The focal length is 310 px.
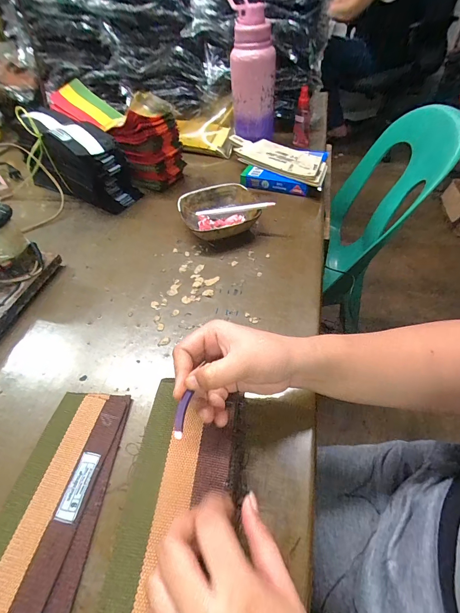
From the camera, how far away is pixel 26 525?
0.275 meters

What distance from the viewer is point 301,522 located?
0.873 ft

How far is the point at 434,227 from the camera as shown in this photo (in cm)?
158.8

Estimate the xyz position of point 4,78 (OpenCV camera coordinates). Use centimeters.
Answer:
(-65.7, -66.3, 87.0)

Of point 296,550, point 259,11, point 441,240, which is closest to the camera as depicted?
point 296,550

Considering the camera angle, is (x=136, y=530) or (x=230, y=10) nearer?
(x=136, y=530)

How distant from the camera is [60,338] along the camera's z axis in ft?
1.345

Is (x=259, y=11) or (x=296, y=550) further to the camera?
(x=259, y=11)

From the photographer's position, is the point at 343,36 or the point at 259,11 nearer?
the point at 259,11

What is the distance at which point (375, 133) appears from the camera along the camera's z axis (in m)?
2.355

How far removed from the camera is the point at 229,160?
27.81 inches

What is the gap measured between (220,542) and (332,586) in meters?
0.258

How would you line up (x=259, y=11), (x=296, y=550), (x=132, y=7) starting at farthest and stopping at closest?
(x=132, y=7) > (x=259, y=11) > (x=296, y=550)

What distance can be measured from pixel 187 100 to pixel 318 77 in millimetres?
343

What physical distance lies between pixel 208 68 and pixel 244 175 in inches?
12.27

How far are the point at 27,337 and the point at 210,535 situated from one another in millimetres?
362

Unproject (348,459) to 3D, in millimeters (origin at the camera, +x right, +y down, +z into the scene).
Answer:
(155, 200, 411)

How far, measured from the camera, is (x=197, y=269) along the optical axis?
47.7cm

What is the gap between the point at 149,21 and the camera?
68.5 centimetres

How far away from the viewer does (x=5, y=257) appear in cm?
42.9

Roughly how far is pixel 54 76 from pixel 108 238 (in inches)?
26.15

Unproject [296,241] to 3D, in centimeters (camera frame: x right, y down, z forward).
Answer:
(10.9, -10.8, 50.7)

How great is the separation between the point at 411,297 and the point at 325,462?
1.179 m
